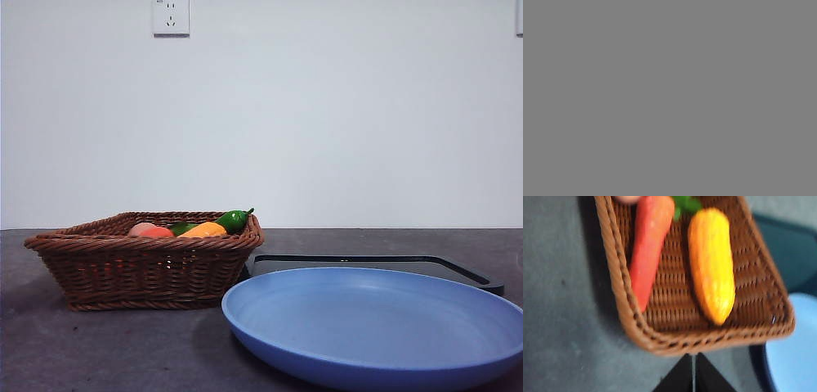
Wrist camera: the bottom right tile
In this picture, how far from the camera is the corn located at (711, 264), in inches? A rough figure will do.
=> about 13 inches
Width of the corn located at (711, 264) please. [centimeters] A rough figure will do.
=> about 5 centimeters
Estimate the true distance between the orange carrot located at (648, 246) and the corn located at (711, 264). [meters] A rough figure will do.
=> about 0.07 meters
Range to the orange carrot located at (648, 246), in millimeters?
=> about 307 millimeters
